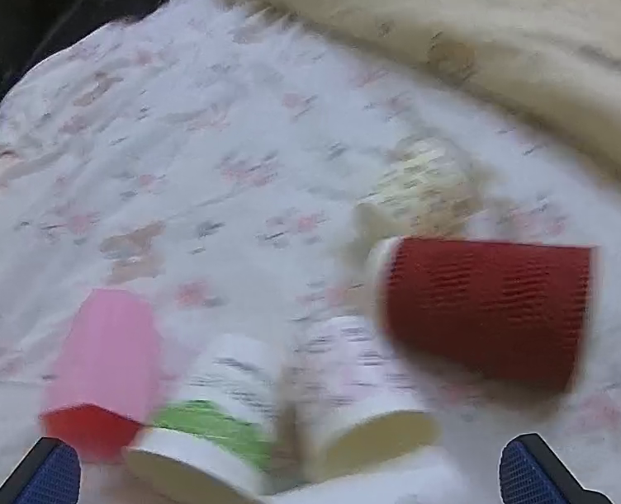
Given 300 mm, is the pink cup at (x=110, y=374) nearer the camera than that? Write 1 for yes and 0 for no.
1
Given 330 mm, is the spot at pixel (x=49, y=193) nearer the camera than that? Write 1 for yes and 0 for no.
0
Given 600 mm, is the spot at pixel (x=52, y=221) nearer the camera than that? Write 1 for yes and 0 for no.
1
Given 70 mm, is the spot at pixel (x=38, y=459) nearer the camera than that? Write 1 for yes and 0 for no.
0
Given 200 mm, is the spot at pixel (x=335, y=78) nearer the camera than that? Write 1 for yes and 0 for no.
0
